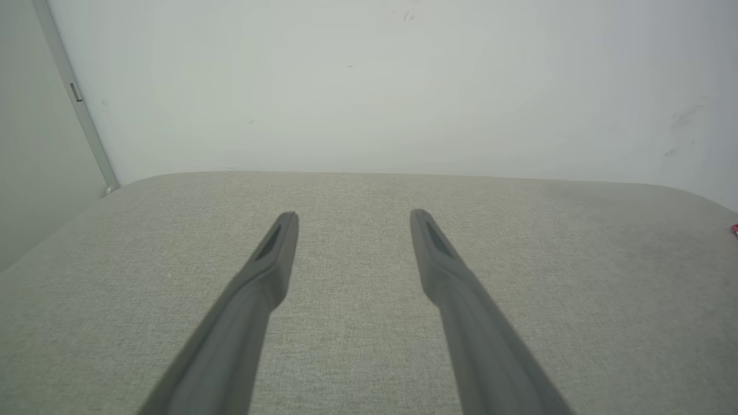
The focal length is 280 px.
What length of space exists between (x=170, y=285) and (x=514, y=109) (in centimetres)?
69.9

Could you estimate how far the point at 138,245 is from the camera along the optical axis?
11.94 inches

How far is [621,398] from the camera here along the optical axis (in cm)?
19.3

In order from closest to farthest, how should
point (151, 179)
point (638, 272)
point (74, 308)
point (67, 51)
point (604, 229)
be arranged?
1. point (74, 308)
2. point (638, 272)
3. point (604, 229)
4. point (151, 179)
5. point (67, 51)

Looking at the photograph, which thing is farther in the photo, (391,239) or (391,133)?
(391,133)

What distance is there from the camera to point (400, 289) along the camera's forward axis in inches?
10.48

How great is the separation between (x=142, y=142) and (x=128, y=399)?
64.4cm

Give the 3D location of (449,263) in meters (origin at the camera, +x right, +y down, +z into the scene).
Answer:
(0.022, 0.017, 0.075)

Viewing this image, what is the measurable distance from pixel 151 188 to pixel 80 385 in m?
0.323

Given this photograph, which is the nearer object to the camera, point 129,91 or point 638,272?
point 638,272

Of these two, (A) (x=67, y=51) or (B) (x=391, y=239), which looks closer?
(B) (x=391, y=239)

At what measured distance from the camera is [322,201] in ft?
1.308

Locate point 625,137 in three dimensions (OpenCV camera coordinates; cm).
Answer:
(64.5, -15.0, 68.6)

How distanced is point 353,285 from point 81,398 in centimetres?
20.5

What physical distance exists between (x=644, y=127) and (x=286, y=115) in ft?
2.852

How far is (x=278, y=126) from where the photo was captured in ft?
2.077

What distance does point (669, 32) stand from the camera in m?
0.573

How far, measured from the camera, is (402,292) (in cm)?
26.3

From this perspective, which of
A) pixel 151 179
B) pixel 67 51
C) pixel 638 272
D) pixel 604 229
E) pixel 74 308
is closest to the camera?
pixel 74 308

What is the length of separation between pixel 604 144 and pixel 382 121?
56.4cm

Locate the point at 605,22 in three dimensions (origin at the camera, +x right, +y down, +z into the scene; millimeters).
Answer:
(494, -362, 561)

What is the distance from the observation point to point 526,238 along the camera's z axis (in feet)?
1.116

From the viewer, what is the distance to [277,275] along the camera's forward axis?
3.24 inches
